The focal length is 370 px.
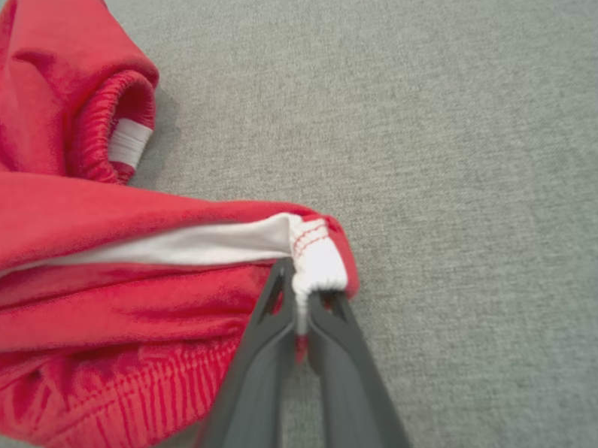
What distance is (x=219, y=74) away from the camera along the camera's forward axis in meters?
0.187

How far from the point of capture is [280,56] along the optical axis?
18.6 cm

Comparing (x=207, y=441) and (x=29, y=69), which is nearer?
(x=207, y=441)

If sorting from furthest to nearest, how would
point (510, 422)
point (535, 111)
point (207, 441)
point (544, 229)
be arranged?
point (535, 111) > point (544, 229) > point (510, 422) > point (207, 441)

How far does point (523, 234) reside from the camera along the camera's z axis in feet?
0.372

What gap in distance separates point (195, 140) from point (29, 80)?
0.062m

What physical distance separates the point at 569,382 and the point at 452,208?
2.24 inches

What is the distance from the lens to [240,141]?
6.13 inches

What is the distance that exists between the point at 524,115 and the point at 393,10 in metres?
0.094

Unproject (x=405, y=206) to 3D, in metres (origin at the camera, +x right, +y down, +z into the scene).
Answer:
(0.035, -0.006, 0.125)

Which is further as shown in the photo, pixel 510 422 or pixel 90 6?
pixel 90 6

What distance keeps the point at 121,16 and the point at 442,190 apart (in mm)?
265

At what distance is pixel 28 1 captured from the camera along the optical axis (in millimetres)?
148

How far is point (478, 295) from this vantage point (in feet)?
0.351

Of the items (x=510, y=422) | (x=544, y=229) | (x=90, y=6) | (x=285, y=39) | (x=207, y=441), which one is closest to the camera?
(x=207, y=441)

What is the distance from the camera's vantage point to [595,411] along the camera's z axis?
0.287 feet

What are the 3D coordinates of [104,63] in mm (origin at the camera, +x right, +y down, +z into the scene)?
(-71, -58, 133)

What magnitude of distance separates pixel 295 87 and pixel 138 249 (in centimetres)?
10.7

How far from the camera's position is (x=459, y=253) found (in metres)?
0.114

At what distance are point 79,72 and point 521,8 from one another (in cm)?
19.1

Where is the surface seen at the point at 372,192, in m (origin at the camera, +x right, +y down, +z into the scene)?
(0.026, -0.011, 0.131)

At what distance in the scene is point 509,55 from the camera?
156 mm
